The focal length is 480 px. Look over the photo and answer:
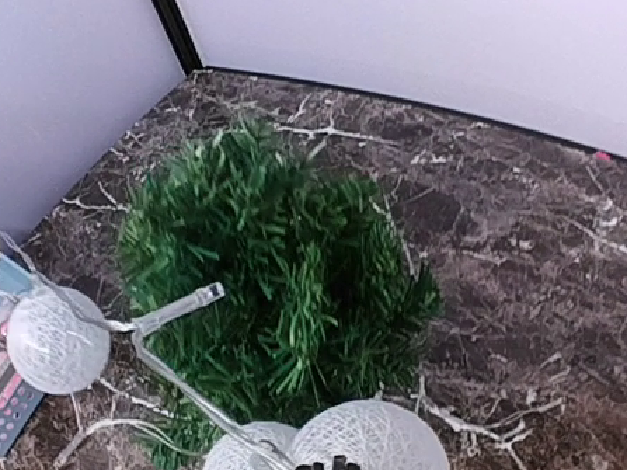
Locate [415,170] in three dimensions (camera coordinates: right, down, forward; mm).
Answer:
(123, -78, 566)

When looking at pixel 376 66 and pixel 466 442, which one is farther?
pixel 376 66

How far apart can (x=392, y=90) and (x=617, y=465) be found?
1.879ft

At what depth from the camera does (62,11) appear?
0.641 meters

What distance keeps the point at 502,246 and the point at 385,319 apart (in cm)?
29.0

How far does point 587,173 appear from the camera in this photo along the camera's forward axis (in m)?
0.505

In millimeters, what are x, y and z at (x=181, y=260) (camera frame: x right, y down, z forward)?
(-50, 10, 178)

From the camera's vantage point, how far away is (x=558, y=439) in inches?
13.43

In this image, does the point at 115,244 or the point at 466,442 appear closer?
the point at 466,442

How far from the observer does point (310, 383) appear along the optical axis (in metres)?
0.203

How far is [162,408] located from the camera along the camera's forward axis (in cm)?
44.2

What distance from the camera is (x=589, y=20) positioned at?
434 mm

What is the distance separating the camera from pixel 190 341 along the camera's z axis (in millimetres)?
200

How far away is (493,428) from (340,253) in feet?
0.801

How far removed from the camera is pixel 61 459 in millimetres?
424

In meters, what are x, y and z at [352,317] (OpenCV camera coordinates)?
(0.018, 0.039, 0.222)

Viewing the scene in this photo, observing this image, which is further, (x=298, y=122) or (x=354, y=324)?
(x=298, y=122)

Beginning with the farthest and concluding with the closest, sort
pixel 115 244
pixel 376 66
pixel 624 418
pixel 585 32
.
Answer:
pixel 376 66 > pixel 115 244 > pixel 585 32 > pixel 624 418

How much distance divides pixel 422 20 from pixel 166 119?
17.48 inches

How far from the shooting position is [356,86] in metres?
0.725

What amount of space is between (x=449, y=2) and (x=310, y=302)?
48.6 cm

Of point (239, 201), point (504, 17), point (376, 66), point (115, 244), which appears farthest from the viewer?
point (376, 66)

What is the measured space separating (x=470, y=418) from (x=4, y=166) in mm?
725
